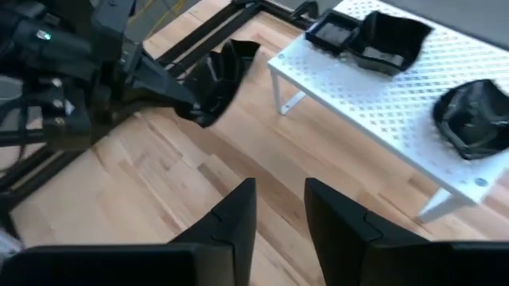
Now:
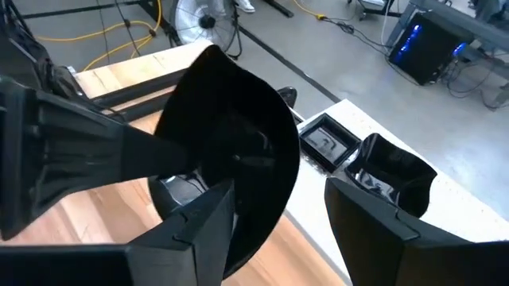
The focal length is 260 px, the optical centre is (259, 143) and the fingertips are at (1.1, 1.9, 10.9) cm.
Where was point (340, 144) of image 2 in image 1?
[345, 30]
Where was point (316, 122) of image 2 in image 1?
[323, 19]
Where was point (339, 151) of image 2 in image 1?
[344, 35]
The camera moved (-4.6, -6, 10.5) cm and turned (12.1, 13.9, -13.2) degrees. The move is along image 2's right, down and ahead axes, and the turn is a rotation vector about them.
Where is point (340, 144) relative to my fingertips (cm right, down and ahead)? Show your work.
Same point in image 1: (345, 30)
Lens distortion: small
Without the rotation = (345, 30) rotated by (-12.1, -13.9, 13.2) degrees = (291, 108)
Shift in x = 291 - 340 = -49 px
Pixels from centre = 291 - 259 = 32 px
Depth = (focal length · move right - pixels from centre · move ahead) / shift = (260 · (-4.6) - 32 · 10.5) / (-49) = (-1196 - 336) / (-49) = -1532 / (-49) = 31.3 cm
Right of the camera = (x - centre x) · depth / focal length = (340 - 259) · 31.3 / 260 = 9.8 cm
Down from the camera = (y - centre y) · depth / focal length = (144 - 143) · 31.3 / 260 = 0.1 cm
Offset = (right, down, depth) - fingertips = (9.8, 0.1, 31.3) - (1.1, 1.9, 10.9) = (8.7, -1.8, 20.4) cm
Between the fingers? no
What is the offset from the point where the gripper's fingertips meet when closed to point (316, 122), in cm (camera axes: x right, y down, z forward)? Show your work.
Same point in image 1: (323, 19)
Lens distortion: small
Without the rotation = (323, 19) rotated by (-12.1, -13.9, 13.2) degrees = (275, 93)
Shift in x = 275 - 316 = -41 px
Pixels from centre = 275 - 259 = 16 px
Depth = (focal length · move right - pixels from centre · move ahead) / shift = (260 · (-4.6) - 16 · 10.5) / (-41) = (-1196 - 168) / (-41) = -1364 / (-41) = 33.3 cm
Right of the camera = (x - centre x) · depth / focal length = (316 - 259) · 33.3 / 260 = 7.3 cm
Down from the camera = (y - centre y) · depth / focal length = (122 - 143) · 33.3 / 260 = -2.7 cm
Offset = (right, down, depth) - fingertips = (7.3, -2.7, 33.3) - (1.1, 1.9, 10.9) = (6.2, -4.6, 22.4) cm
Between the fingers? no
